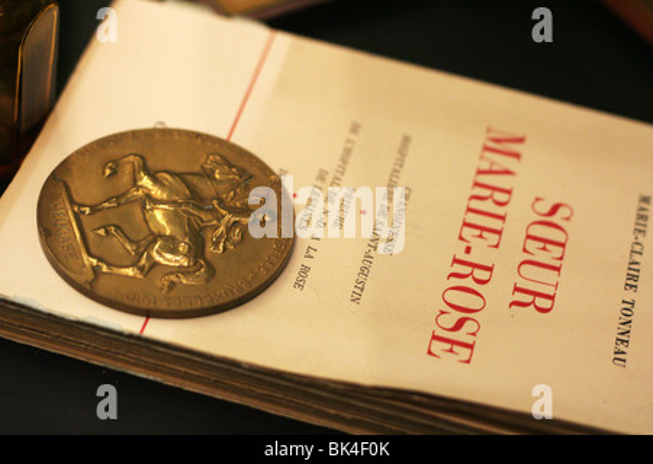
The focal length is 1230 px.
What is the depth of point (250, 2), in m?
0.403
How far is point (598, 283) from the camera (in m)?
0.347
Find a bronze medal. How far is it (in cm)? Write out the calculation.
Position in the image: (160, 222)
Edge pixels: (38, 208), (290, 239)
Apparent span = sqrt((290 - 38)^2 + (239 - 208)^2) = 254 px
Actual span: about 6.9 cm
Distance = focal length * actual span / apparent span = 1230 * 6.9 / 254 = 33.4 cm
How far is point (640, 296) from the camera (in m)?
0.346
